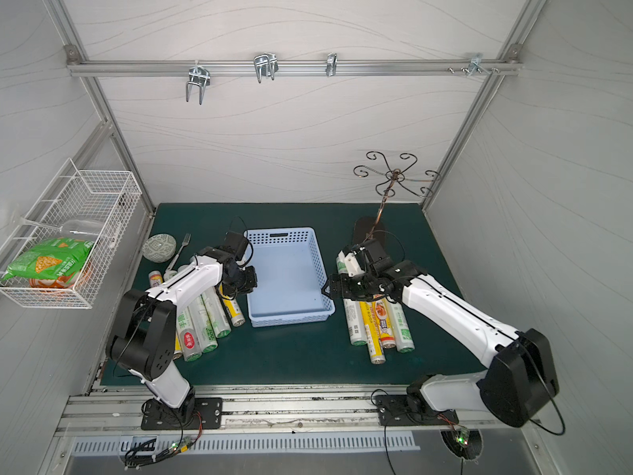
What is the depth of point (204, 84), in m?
0.799
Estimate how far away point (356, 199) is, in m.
1.219
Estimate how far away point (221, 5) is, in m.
0.736
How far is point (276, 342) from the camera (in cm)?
87.7
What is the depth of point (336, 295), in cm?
75.1
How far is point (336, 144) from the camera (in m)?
1.033
